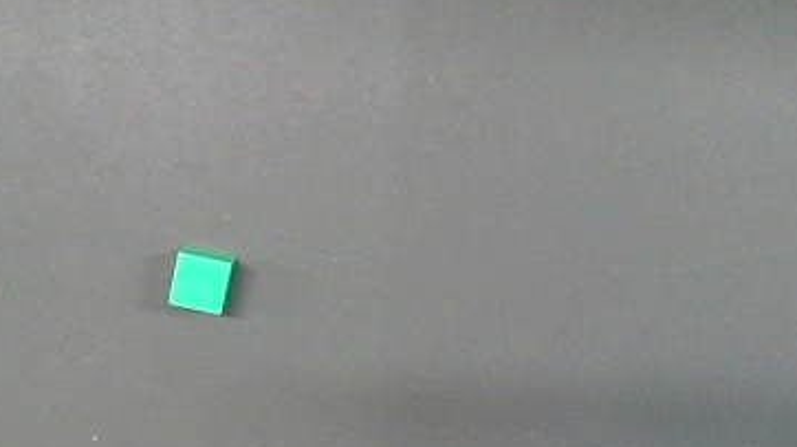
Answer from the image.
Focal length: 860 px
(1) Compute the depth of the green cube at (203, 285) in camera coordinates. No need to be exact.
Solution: Roughly 56cm from the viewpoint.
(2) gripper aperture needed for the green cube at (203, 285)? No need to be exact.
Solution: Close to 4cm.
